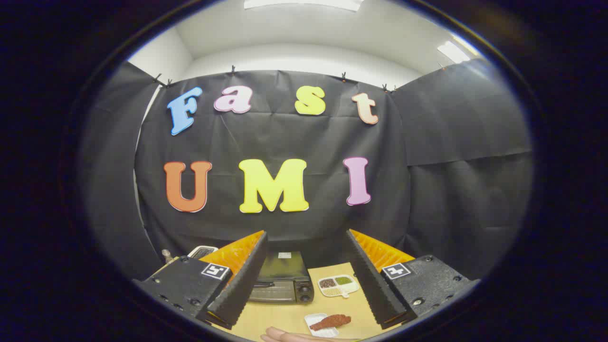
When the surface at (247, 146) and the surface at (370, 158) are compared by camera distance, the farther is the surface at (370, 158).
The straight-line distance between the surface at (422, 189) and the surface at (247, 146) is 1.063 m.
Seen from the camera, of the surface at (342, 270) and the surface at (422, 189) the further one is the surface at (422, 189).
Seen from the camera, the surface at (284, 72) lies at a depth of 0.815 m.
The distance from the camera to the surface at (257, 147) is 0.745 m.
